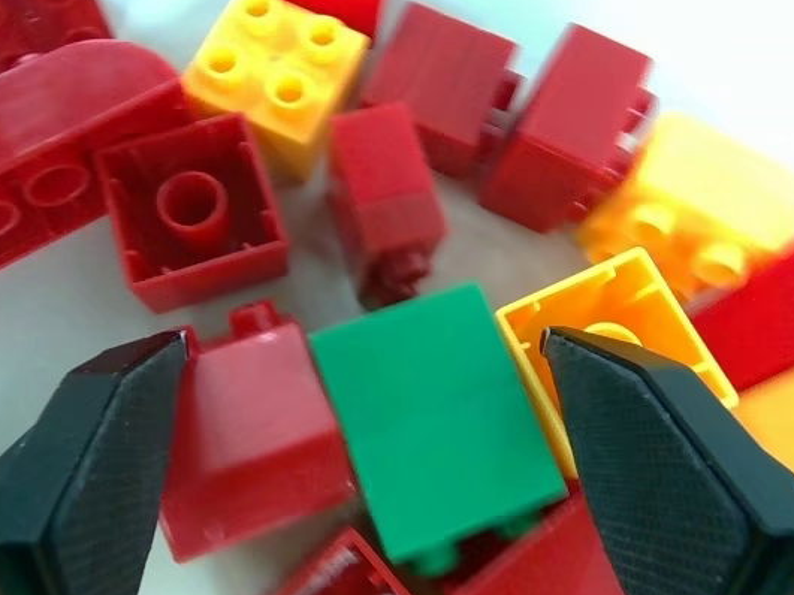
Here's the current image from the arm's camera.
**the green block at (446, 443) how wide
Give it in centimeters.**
3.1 centimeters

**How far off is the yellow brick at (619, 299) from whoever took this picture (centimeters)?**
11.4 centimeters

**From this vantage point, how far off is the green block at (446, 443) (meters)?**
0.096 meters

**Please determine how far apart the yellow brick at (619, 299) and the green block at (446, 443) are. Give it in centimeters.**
4.8 centimeters

